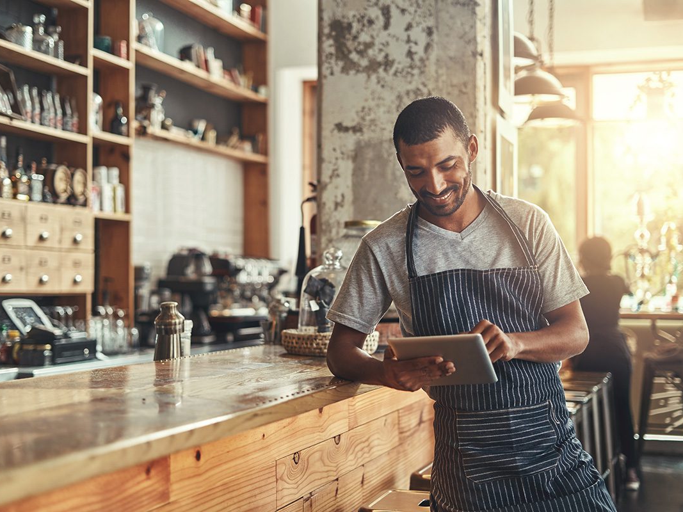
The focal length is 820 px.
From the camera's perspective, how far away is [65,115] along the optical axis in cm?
500

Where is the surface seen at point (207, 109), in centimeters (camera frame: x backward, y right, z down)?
(-693, -113, -123)

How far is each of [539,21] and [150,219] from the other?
3.64 meters

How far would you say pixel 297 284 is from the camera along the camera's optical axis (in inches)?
151

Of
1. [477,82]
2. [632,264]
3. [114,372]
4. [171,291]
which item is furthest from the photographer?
[632,264]

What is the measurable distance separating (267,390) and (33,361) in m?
2.72

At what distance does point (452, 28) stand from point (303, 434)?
1.83 m

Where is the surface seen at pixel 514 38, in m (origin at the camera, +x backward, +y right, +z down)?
(-4.81, 1.02, -1.27)

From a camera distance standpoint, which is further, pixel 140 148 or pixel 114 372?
pixel 140 148

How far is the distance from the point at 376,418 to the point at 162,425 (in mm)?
1266

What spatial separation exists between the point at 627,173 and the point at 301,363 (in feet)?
18.4

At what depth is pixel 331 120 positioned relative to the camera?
3393 millimetres

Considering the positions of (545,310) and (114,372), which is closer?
(545,310)

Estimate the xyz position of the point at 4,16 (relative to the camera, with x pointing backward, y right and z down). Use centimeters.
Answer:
(-484, -198, -141)

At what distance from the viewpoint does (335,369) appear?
6.27ft

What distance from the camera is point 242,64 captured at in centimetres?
742

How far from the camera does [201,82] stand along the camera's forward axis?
21.5 ft

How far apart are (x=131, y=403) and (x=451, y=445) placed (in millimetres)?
646

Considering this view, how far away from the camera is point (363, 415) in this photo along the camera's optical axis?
2.40m

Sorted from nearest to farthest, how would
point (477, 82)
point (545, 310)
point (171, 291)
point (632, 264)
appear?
point (545, 310)
point (477, 82)
point (171, 291)
point (632, 264)

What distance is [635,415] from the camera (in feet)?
21.6

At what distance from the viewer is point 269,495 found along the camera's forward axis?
1876mm

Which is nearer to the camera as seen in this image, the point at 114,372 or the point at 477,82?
the point at 114,372
